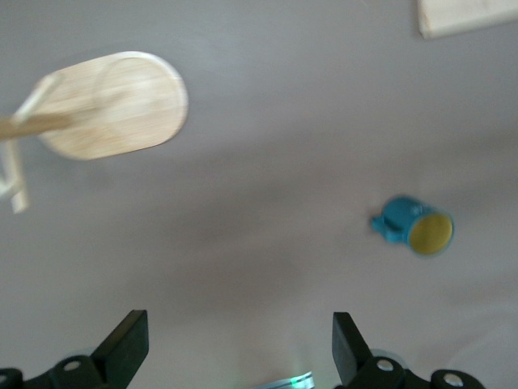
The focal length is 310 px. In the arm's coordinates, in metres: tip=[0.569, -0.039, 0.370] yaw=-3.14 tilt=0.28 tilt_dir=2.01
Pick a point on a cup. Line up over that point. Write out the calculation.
Cup: at (409, 222)
Where the gripper would land: (227, 161)
Gap right in the picture ~ 0.282 m
Gap up in the picture ~ -0.093 m
Picture right, in the arm's axes = (cos(yaw), sin(yaw)) = (cos(-3.14), sin(-3.14)) = (-1.000, -0.002)
Picture up, in the arm's axes = (-sin(yaw), cos(yaw)) = (0.002, -1.000)
Move = gap right * picture right + gap up * picture up = 0.282 * (-1.000, -0.002) + (-0.093) * (0.002, -1.000) = (-0.282, 0.092) m
New position = tip + move = (0.569, -0.039) + (-0.282, 0.092) = (0.287, 0.053) m
Length of the move = sqrt((-0.282)**2 + 0.092**2) = 0.297 m
Already lined up (within 0.02 m)? 0.297 >= 0.02, so no
